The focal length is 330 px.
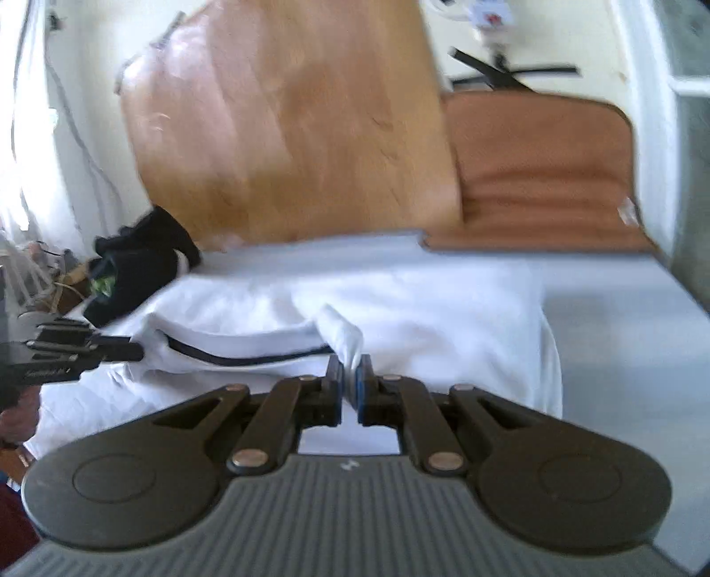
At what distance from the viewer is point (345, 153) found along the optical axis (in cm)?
49.3

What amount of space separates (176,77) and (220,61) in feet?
0.44

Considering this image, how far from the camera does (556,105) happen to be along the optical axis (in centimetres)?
33.6

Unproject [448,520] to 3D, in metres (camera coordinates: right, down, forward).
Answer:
(0.015, 0.035, 0.041)

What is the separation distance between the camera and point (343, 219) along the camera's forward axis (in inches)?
21.93

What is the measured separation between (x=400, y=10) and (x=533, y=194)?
33.6 centimetres

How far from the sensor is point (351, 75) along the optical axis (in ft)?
1.38

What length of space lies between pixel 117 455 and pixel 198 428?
0.067 ft

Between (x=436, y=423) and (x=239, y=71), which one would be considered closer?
(x=436, y=423)

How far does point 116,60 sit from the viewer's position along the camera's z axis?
0.55 metres

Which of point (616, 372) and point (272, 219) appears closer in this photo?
point (616, 372)

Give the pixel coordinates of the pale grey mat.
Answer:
(621, 320)

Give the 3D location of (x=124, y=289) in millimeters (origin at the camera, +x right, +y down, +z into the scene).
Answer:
(-388, -8, 469)

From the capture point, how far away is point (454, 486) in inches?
1.92

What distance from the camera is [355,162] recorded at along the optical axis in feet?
1.63

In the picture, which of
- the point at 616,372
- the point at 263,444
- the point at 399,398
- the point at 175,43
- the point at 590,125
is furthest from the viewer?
the point at 175,43

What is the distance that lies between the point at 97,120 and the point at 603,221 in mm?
1223

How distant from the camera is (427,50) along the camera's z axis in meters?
0.37
